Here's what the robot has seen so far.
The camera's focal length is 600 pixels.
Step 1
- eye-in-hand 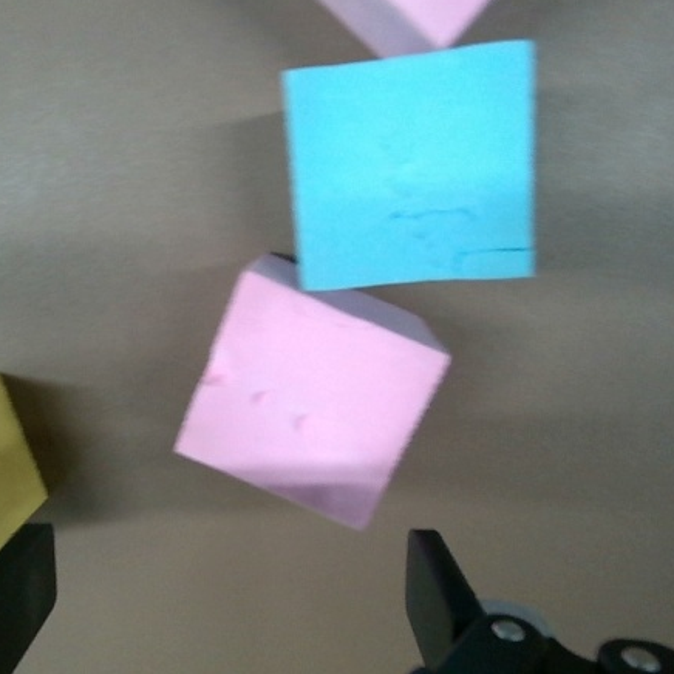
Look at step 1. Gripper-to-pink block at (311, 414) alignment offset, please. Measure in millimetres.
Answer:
right: 23, then up: 38
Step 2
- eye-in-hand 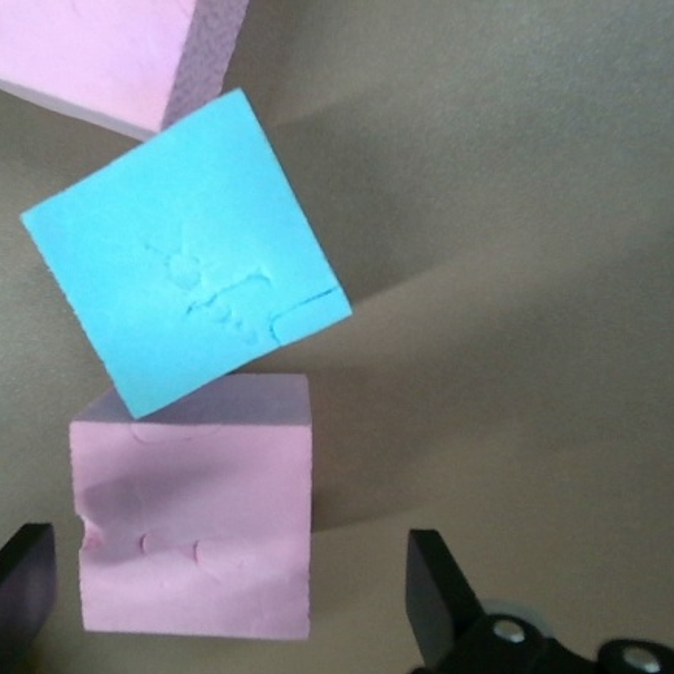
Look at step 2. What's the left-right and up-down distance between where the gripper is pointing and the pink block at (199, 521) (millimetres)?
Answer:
left: 8, then up: 14
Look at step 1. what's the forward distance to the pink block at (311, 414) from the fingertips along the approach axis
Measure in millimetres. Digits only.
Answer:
13
